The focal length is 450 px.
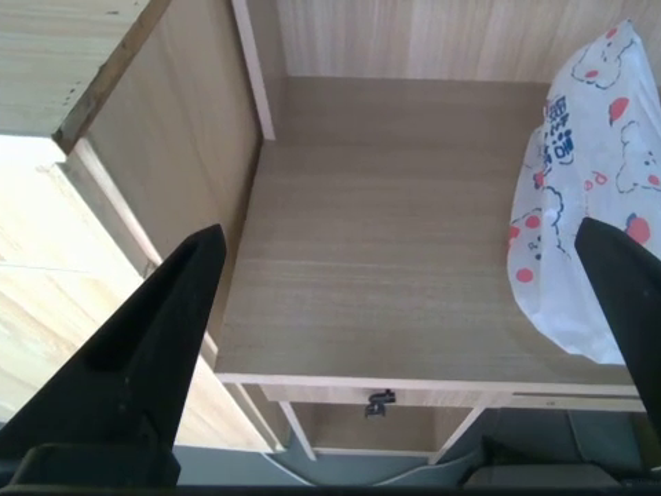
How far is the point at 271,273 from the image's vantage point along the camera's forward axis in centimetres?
48.9

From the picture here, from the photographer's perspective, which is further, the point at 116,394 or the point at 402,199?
the point at 402,199

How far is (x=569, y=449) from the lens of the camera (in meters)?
0.998

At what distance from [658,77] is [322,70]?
48.6cm

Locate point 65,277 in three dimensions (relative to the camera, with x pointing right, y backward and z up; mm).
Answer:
(-213, -379, -24)

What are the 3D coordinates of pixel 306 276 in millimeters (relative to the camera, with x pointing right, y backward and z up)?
(-27, -485, -30)

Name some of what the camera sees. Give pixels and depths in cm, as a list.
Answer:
- bag (555,263): 42.0 cm

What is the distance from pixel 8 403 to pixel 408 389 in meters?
0.718

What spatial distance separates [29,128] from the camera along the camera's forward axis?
251 millimetres

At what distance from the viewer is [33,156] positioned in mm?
259

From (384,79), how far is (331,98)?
0.089 metres

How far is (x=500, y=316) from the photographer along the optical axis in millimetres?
451

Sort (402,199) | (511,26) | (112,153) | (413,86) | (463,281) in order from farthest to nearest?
(413,86) > (511,26) > (402,199) > (463,281) > (112,153)

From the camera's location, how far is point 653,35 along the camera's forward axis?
59.1 cm

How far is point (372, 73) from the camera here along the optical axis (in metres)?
0.670

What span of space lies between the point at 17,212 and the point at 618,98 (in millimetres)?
500

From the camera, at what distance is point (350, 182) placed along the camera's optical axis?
561mm

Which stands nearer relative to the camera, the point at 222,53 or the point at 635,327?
the point at 635,327
